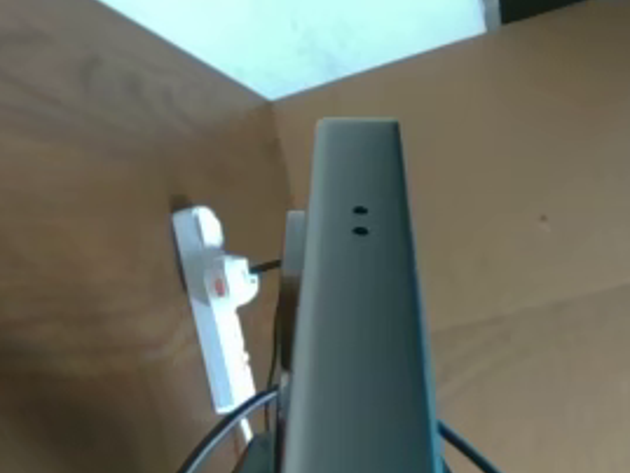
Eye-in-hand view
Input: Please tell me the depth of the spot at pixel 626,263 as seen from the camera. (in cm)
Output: 103.6 cm
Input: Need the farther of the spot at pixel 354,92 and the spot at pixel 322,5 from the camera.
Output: The spot at pixel 354,92
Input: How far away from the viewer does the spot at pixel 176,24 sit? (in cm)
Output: 84.0 cm
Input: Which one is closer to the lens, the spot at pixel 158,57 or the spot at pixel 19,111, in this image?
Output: The spot at pixel 19,111
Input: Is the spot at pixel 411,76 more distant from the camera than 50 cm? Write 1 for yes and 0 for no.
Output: 1
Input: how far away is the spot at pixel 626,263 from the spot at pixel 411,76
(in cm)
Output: 41.7 cm
